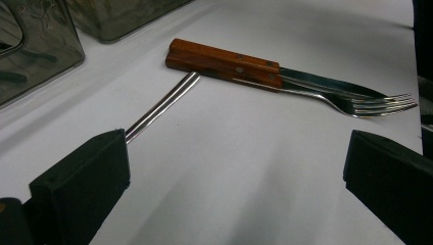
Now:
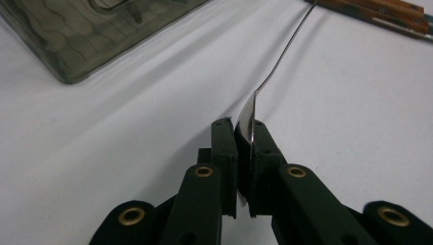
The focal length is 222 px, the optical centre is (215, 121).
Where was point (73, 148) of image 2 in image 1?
out of view
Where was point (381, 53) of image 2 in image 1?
[240, 112]
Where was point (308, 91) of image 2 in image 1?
[154, 169]
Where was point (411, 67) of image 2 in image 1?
[267, 124]
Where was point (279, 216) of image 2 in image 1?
on the gripper
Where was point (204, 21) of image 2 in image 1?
[49, 101]
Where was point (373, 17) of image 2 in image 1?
[232, 78]
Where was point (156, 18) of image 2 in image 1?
out of view
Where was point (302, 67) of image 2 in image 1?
[152, 141]
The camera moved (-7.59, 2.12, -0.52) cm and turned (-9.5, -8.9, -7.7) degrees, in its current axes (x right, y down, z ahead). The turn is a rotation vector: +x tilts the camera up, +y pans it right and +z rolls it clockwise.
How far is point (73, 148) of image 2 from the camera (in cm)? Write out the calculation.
Same point in image 1: out of view, so can't triangulate
Depth ≈ 11.1 cm
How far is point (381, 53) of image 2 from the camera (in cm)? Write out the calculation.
Same point in image 1: (240, 112)
Lens distortion: small
Corrected for the turn = (240, 112) rotated by (9.5, 8.9, 7.7) degrees = (280, 80)
Disparity in x = 280 − 381 = -101 px
Pixels from centre = 280 − 215 = 65 px
Depth = (focal length × move right − pixels from centre × move ahead) / disparity = (222 × (-7.59) − 65 × (-0.52)) / (-101) = (-1684.98 − (-33.8)) / (-101) = -1651.18 / (-101) = 16.3 cm
